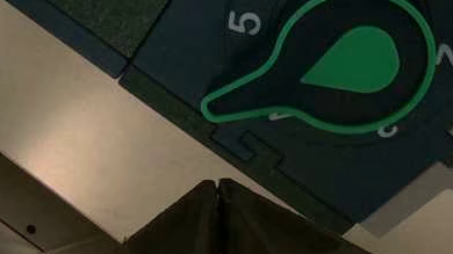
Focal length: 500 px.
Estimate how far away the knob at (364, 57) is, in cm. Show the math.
Real size ≈ 4.9 cm
Edges: (249, 57), (434, 57)
Size in pixels = 434 − 249 = 185 px
Distance = focal length × real size / size in pixels = 500 × 4.9 / 185 = 13.2 cm
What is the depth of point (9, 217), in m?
0.46
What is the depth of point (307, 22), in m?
0.13
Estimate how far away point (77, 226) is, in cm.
49.0
